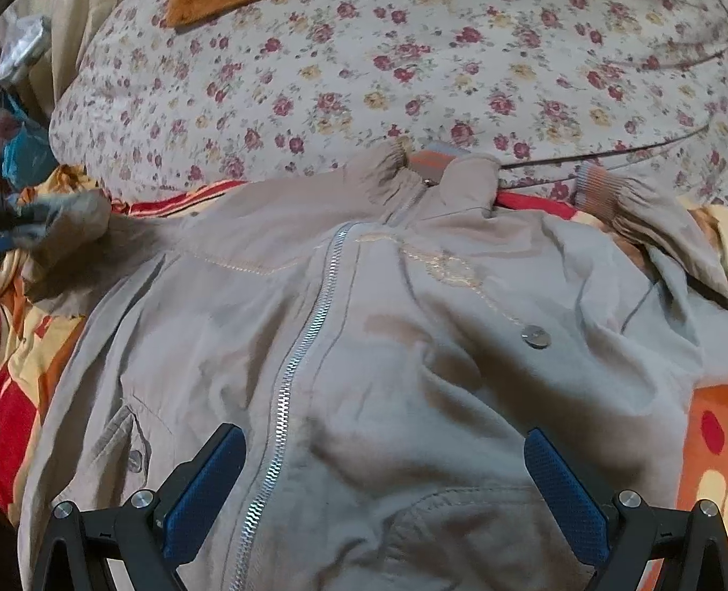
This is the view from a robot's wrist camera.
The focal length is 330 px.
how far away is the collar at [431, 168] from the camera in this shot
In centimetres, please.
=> 32.4 centimetres
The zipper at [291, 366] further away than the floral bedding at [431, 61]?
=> no
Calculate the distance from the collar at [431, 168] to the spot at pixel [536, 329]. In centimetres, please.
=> 23.1 centimetres
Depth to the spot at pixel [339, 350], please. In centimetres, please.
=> 17.7 centimetres
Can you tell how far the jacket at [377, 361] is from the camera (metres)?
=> 0.165 metres
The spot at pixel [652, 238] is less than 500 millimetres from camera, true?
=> yes
